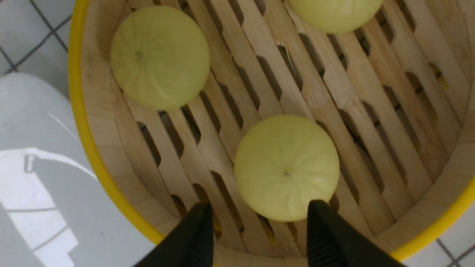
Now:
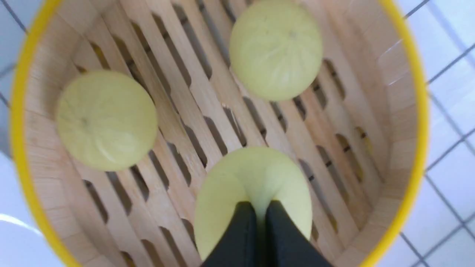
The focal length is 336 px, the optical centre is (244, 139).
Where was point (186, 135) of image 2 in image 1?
[238, 77]
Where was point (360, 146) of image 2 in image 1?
[434, 85]
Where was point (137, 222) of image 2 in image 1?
[189, 166]
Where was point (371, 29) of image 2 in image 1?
out of view
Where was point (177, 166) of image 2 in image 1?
[229, 109]
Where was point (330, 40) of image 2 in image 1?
out of view
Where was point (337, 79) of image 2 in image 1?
[406, 10]
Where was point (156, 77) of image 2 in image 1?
[207, 15]
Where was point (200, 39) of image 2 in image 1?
out of view
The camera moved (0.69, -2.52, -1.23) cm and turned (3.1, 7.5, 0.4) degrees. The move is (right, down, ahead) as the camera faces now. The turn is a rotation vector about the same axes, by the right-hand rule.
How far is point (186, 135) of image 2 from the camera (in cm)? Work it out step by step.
Match in image 1: (238, 77)
Lens distortion: small
Without the rotation = (238, 77) rotated by (-3.1, -7.5, -0.4) degrees = (194, 95)
Disparity in y = 95 - 135 = -40 px
Pixels from centre = 95 - 139 = -44 px
Depth = (focal length * move down - pixels from centre * move ahead) / disparity = (336 * (-2.52) - (-44) * (-1.23)) / (-40) = (-846.72 - 54.12) / (-40) = -900.84 / (-40) = 22.5 cm
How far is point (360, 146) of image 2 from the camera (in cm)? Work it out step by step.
Match in image 1: (434, 85)
Lens distortion: small
Without the rotation = (434, 85) rotated by (-3.1, -7.5, -0.4) degrees = (378, 105)
Disparity in y = 105 - 146 = -41 px
Pixels from centre = 105 - 139 = -34 px
Depth = (focal length * move down - pixels from centre * move ahead) / disparity = (336 * (-2.52) - (-34) * (-1.23)) / (-41) = (-846.72 - 41.82) / (-41) = -888.54 / (-41) = 21.7 cm
